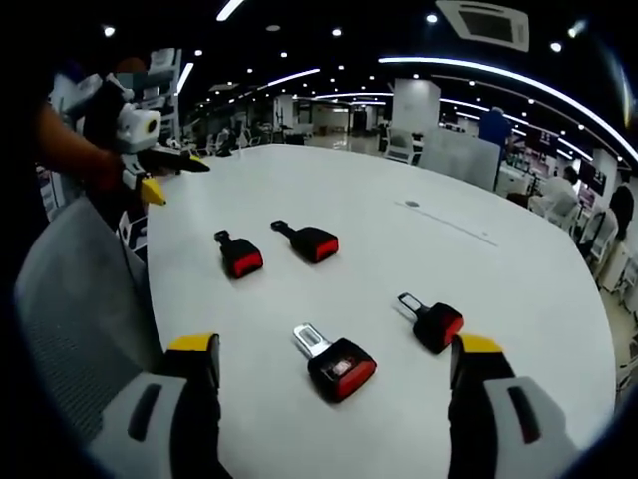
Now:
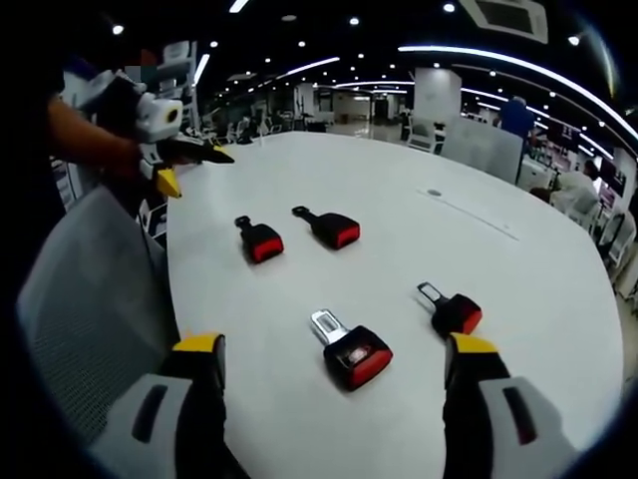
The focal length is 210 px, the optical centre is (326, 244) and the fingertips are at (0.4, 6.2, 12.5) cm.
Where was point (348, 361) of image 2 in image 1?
[333, 373]
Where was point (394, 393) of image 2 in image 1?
[381, 403]
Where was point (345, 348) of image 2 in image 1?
[329, 361]
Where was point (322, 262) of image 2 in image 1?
[301, 277]
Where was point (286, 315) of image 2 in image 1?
[269, 330]
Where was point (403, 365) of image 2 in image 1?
[387, 376]
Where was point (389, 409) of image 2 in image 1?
[377, 418]
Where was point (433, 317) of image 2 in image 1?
[414, 327]
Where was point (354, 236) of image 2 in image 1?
[332, 249]
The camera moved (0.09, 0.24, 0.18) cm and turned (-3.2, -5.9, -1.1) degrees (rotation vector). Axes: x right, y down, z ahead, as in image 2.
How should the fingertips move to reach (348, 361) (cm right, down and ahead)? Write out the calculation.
Same point in image 1: (333, 373)
Lens distortion: too large to triangulate
Depth by eye: about 14.7 cm
Right of the camera: about 1.8 cm
Down from the camera: about 9.2 cm
Offset = (right, down, depth) - fingertips = (1.8, 9.2, 14.7) - (0.4, 6.2, 12.5) = (1.4, 3.0, 2.2) cm
If I closed now, would that point be between the fingertips? no
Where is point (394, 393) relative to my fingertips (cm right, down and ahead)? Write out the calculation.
Same point in image 1: (381, 403)
Lens distortion: too large to triangulate
Depth by eye: about 14.2 cm
Right of the camera: about 5.9 cm
Down from the camera: about 13.0 cm
Offset = (right, down, depth) - fingertips = (5.9, 13.0, 14.2) - (0.4, 6.2, 12.5) = (5.5, 6.8, 1.7) cm
If I closed now, would that point be between the fingertips? no
